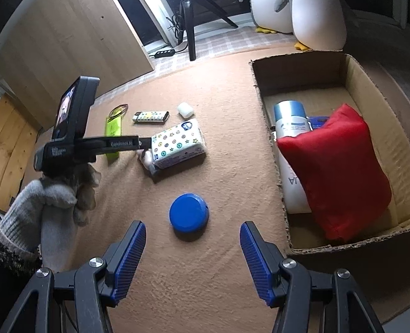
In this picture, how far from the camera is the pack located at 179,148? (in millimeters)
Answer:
Roughly 264 millimetres.
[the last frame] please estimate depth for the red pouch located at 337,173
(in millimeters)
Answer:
Roughly 143 millimetres.
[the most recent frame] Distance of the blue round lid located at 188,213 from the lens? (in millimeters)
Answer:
Roughly 232 millimetres.
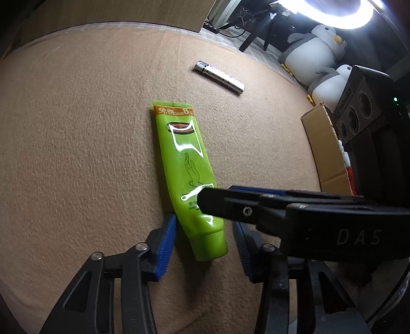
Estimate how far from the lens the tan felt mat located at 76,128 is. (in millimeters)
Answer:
Roughly 110 millimetres.
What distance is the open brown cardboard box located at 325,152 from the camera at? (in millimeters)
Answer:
Roughly 229 millimetres.
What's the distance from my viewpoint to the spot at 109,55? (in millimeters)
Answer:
Roughly 146 millimetres.
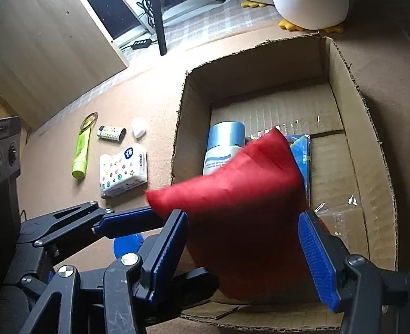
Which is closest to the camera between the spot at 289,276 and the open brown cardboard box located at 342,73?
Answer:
The spot at 289,276.
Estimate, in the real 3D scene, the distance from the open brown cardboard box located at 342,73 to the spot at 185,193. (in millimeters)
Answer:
Roughly 177 millimetres.
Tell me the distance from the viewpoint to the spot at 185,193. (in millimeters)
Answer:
Roughly 155 millimetres.
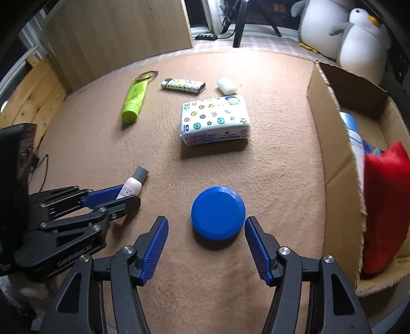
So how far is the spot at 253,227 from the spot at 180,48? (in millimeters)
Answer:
Roughly 439 millimetres.
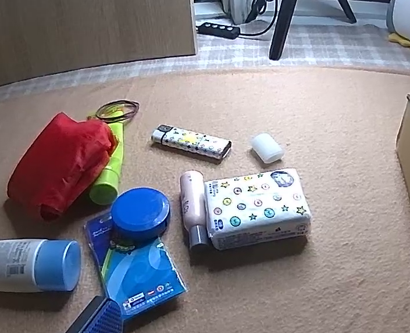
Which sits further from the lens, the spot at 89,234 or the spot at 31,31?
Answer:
The spot at 31,31.
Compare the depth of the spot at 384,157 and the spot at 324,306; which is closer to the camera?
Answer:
The spot at 324,306.
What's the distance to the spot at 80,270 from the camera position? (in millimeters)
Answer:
Roughly 274 millimetres.
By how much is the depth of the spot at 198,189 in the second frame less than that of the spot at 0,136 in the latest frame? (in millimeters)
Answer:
317 millimetres.
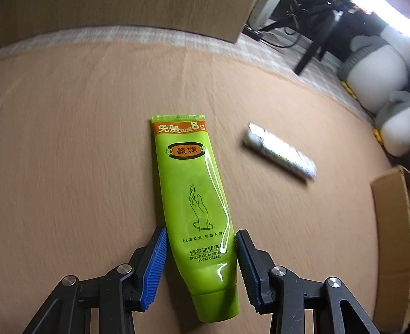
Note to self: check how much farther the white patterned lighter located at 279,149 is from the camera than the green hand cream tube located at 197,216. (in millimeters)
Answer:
Roughly 53 millimetres.
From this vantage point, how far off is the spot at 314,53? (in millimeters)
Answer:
Roughly 250 millimetres.
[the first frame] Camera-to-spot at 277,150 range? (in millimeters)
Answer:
Roughly 217 millimetres.
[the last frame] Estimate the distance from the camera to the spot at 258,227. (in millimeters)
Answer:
Roughly 144 millimetres.
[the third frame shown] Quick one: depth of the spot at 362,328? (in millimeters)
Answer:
Roughly 40 millimetres.
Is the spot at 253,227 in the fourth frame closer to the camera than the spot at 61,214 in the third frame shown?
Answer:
Yep.
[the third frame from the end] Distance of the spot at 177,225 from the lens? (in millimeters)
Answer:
Roughly 154 millimetres.
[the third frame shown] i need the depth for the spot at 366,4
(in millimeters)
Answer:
Roughly 250 millimetres.
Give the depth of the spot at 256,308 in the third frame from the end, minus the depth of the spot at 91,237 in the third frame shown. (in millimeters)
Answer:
-44 millimetres.
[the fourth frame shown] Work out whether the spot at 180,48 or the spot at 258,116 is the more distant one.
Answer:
The spot at 180,48.
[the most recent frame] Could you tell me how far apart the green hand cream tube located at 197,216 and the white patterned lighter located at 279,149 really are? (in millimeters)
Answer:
Roughly 102 millimetres.
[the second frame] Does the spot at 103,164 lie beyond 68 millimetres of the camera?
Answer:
Yep.
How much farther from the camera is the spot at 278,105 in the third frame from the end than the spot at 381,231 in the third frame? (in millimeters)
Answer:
57 millimetres.
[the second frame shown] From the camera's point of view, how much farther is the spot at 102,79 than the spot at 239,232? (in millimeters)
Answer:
Roughly 35 millimetres.
